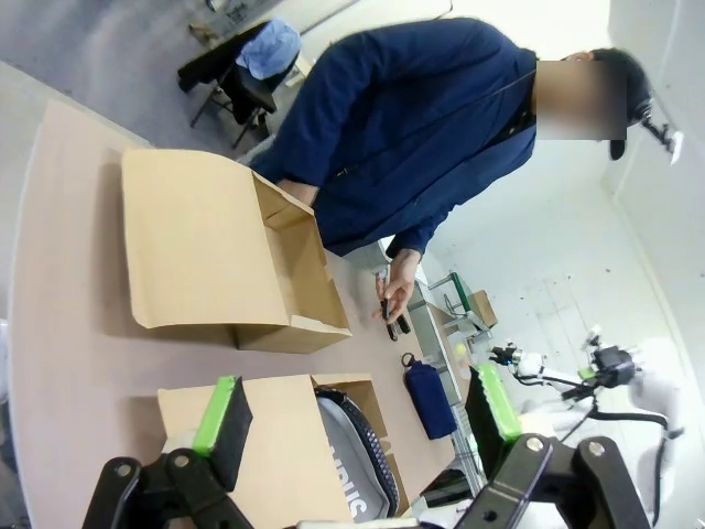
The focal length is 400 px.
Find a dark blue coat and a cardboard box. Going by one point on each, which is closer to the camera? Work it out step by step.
Dark blue coat: pixel (398, 112), depth ~ 73.8 cm
Cardboard box: pixel (226, 248), depth ~ 44.8 cm
Compare the depths: 44.8 < 73.8
Answer: cardboard box
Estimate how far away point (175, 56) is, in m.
2.02
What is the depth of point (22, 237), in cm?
27.8
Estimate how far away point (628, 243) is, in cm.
296.6
